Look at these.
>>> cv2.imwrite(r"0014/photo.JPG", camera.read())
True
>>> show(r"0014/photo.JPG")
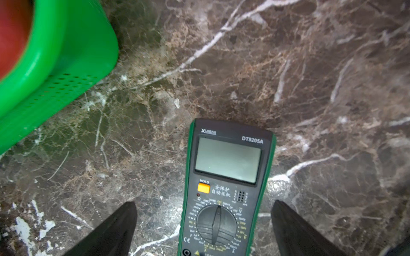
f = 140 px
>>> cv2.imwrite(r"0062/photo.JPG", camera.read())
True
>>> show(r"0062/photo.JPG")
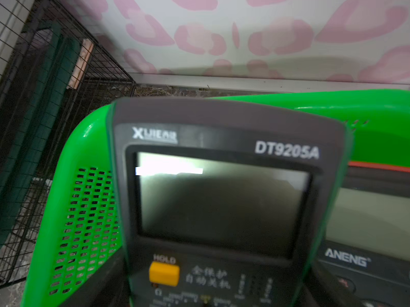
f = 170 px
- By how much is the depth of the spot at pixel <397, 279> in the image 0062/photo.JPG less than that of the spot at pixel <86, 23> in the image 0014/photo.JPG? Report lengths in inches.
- 0.8 inches.
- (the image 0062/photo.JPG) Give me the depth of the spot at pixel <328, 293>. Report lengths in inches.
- About 2.5 inches.
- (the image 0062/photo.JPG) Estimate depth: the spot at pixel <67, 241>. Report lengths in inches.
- About 7.7 inches.
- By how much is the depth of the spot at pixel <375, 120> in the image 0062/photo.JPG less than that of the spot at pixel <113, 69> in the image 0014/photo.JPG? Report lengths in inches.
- 2.1 inches.
